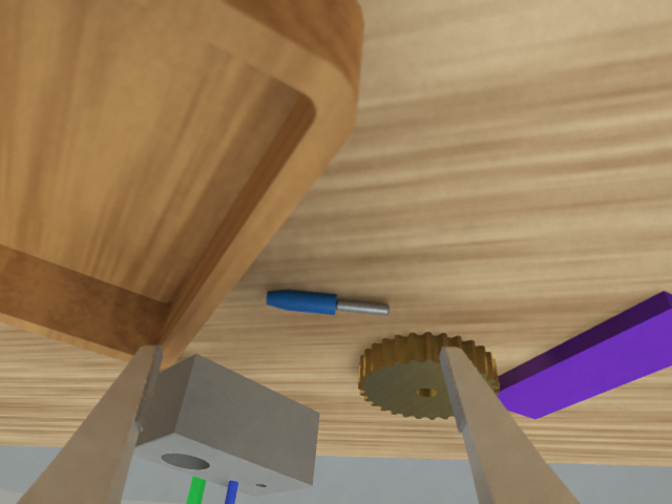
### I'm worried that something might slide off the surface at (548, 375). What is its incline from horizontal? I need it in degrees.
1

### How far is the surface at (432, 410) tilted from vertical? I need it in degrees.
90

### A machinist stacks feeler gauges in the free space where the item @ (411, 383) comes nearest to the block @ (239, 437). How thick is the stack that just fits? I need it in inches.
1.8

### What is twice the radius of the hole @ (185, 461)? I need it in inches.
0.9

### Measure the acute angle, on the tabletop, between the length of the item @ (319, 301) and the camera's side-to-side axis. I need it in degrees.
3

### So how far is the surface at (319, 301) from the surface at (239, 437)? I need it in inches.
3.4

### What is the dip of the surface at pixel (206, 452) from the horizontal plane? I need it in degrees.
2

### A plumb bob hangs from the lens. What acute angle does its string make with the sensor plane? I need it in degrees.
40

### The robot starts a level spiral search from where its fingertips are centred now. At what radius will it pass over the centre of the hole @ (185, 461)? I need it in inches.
4.8

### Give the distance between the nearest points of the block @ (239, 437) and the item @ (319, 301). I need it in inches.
2.5

